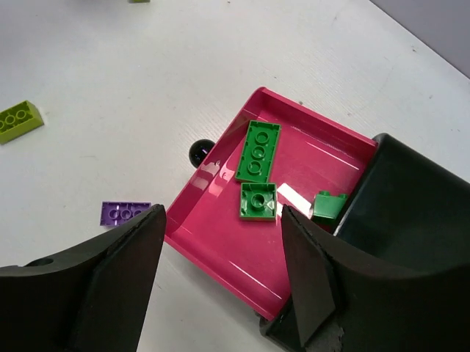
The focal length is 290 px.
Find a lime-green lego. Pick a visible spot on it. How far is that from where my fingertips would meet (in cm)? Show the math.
Where the fingertips would meet: at (223, 212), depth ≈ 14.9 cm
Lime-green lego: at (18, 120), depth ≈ 40.6 cm
Ahead = object depth - fingertip depth = 40.6 - 14.9 = 25.7 cm
Right of the fingertips ≈ -30.3 cm
Down from the fingertips ≈ -10.2 cm
Straight-line distance = sqrt(ahead^2 + right^2 + down^2) = sqrt(25.7^2 + (-30.3)^2 + (-10.2)^2) = 41.0 cm
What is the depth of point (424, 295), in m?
0.045
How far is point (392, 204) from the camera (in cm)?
21.4
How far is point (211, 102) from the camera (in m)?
0.428
